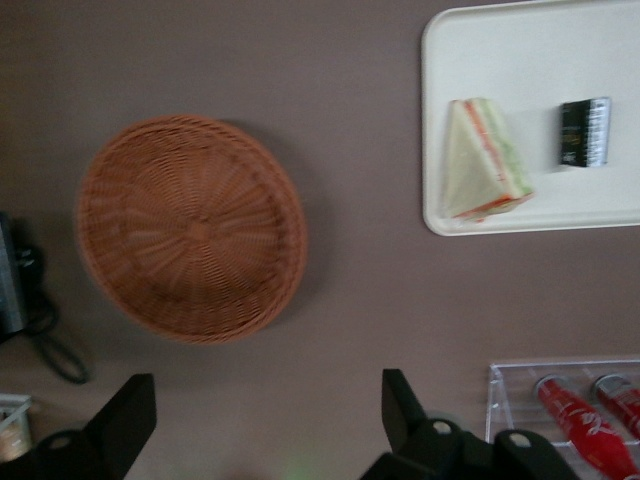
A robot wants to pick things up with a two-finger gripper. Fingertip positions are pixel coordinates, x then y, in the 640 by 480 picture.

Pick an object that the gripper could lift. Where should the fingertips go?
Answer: [[549, 120], [612, 147]]

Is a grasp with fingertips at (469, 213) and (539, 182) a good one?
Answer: Yes

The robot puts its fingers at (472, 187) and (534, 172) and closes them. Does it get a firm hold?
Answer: Yes

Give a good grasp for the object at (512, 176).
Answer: [[472, 191], [530, 173]]

